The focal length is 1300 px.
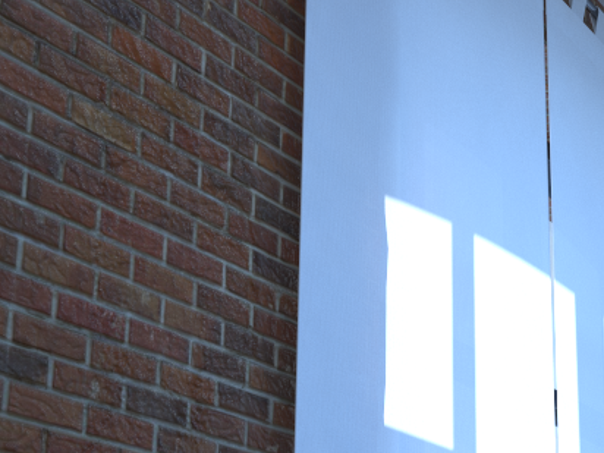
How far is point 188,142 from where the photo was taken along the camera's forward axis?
283 centimetres

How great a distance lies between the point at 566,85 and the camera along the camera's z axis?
14.6ft

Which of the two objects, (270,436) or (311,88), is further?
(311,88)

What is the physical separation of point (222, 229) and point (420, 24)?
3.57 feet

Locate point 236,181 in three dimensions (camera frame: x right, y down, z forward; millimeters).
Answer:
(-144, -99, 2940)

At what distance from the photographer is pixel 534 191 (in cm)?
407

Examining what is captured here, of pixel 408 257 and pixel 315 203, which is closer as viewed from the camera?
pixel 315 203

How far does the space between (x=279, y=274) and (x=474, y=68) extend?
1.19 metres

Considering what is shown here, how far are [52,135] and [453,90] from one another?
155cm

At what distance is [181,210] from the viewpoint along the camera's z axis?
9.05 feet

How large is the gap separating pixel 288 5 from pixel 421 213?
64cm

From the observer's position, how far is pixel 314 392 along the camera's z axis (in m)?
2.88

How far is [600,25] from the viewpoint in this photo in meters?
4.81

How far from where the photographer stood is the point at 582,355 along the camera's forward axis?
414 centimetres

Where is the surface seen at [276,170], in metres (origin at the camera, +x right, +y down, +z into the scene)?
(-0.06, -0.13, 3.07)

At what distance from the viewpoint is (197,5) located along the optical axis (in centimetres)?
296

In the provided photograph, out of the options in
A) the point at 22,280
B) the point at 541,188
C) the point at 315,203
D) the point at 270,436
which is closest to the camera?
the point at 22,280

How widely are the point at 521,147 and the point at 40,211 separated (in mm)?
2002

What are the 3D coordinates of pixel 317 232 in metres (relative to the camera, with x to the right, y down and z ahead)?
(0.04, 0.01, 3.02)

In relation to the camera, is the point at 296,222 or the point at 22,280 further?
the point at 296,222

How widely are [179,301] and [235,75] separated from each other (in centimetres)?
60

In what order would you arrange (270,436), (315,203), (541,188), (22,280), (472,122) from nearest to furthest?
(22,280), (270,436), (315,203), (472,122), (541,188)

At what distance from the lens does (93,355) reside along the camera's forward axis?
2457mm
